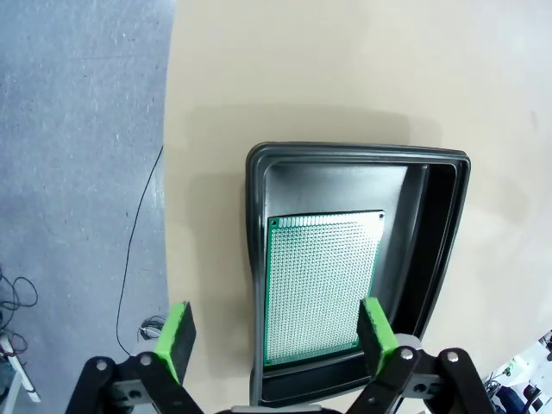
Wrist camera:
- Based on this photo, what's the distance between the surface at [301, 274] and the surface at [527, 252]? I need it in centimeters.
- 31.3 cm
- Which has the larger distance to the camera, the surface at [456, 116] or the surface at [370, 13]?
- The surface at [456, 116]
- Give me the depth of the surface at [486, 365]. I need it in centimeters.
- 37.4 cm
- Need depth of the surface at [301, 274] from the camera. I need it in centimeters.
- 19.7 cm
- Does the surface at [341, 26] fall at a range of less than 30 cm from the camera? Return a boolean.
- True
